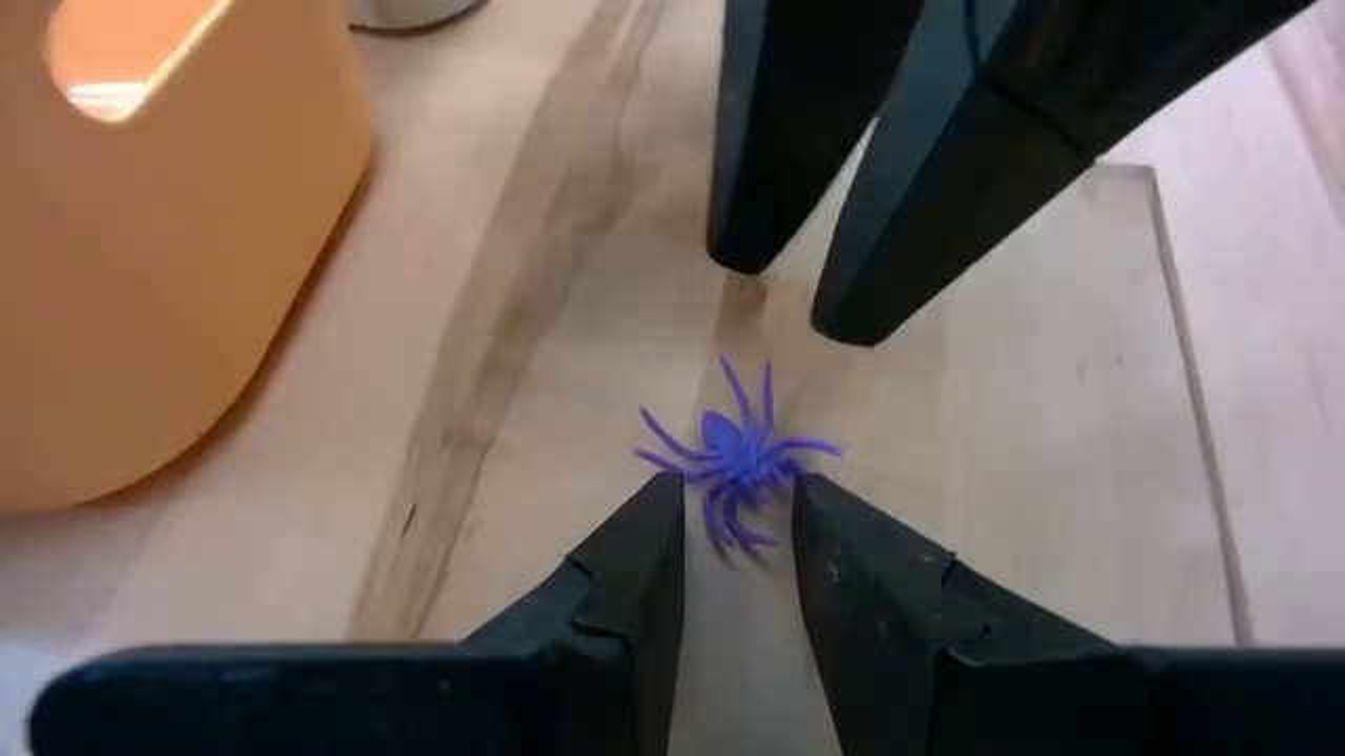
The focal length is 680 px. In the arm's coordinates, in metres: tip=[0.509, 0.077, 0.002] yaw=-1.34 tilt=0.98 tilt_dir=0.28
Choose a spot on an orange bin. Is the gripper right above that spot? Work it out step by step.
Orange bin: pixel (183, 122)
Going straight down, the gripper lands at: (741, 511)
Error right in the picture ~ -0.082 m
Error up in the picture ~ 0.042 m
Picture right, in the arm's axes = (cos(yaw), sin(yaw)) = (cos(-1.34), sin(-1.34)) = (0.229, -0.973)
Picture up, in the arm's axes = (-sin(yaw), cos(yaw)) = (0.973, 0.229)
Move = error right * picture right + error up * picture up = -0.082 * (0.229, -0.973) + 0.042 * (0.973, 0.229) = (0.022, 0.089) m
Target = tip + move = (0.509, 0.077) + (0.022, 0.089) = (0.531, 0.166) m
Distance to move = sqrt(0.022**2 + 0.089**2) = 0.092 m
Lined up (within 0.02 m)? 0.092 >= 0.02, so no
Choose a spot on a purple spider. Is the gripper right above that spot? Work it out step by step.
Purple spider: pixel (745, 460)
Going straight down, the gripper lands at: (741, 511)
Error right in the picture ~ 0.000 m
Error up in the picture ~ 0.009 m
Picture right, in the arm's axes = (cos(yaw), sin(yaw)) = (cos(-1.34), sin(-1.34)) = (0.229, -0.973)
Picture up, in the arm's axes = (-sin(yaw), cos(yaw)) = (0.973, 0.229)
Move = error right * picture right + error up * picture up = 0.000 * (0.229, -0.973) + 0.009 * (0.973, 0.229) = (0.009, 0.002) m
Target = tip + move = (0.509, 0.077) + (0.009, 0.002) = (0.518, 0.079) m
Distance to move = sqrt(0.009**2 + 0.002**2) = 0.009 m
Lined up (within 0.02 m)? 0.009 < 0.02, so yes
